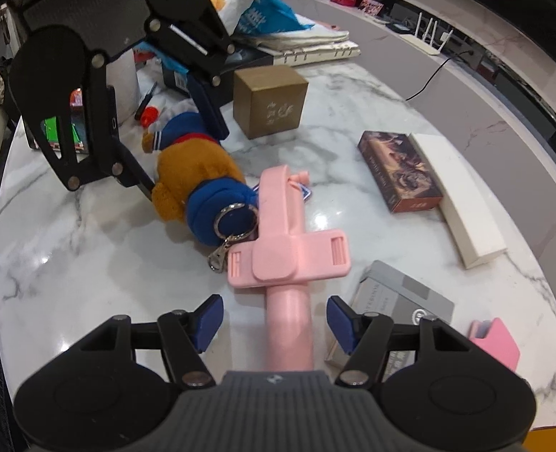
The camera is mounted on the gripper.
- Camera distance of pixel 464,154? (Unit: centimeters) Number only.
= 98
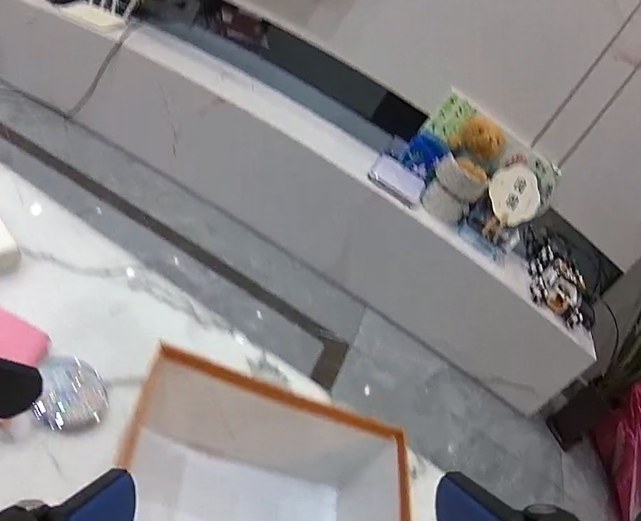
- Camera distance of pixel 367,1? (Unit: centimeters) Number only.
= 138
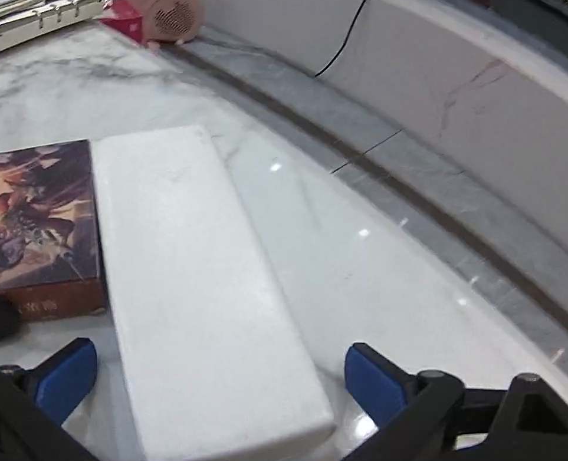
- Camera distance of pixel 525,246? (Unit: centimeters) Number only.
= 90
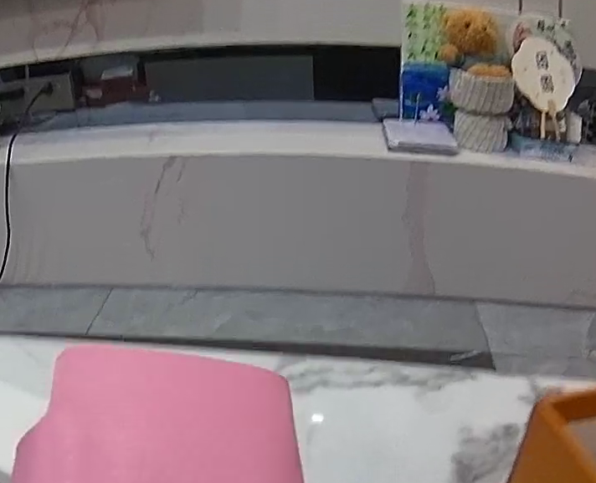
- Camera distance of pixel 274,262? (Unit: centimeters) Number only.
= 133
